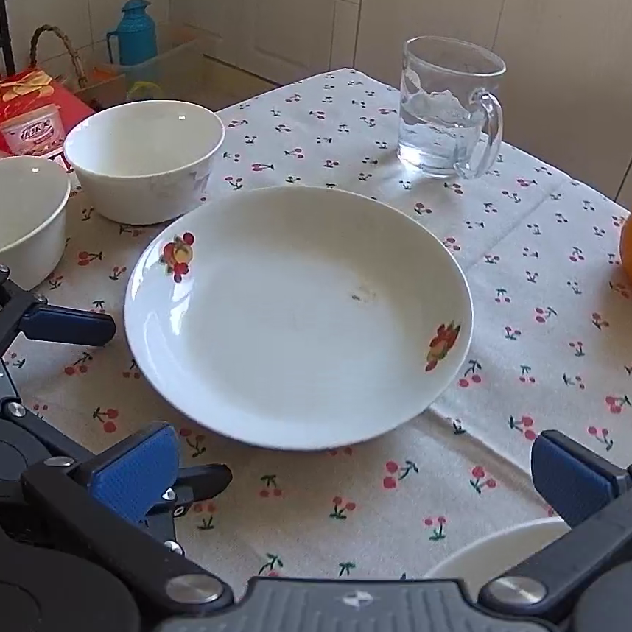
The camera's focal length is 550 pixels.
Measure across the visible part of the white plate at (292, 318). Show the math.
Actual size ~ 17.4 cm
Edge pixels: (124, 312), (470, 323)
Apparent size = sqrt((470 - 124)**2 + (323 - 312)**2) = 346 px
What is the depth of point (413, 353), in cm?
29.2
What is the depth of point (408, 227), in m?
0.324
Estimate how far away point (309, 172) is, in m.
0.415
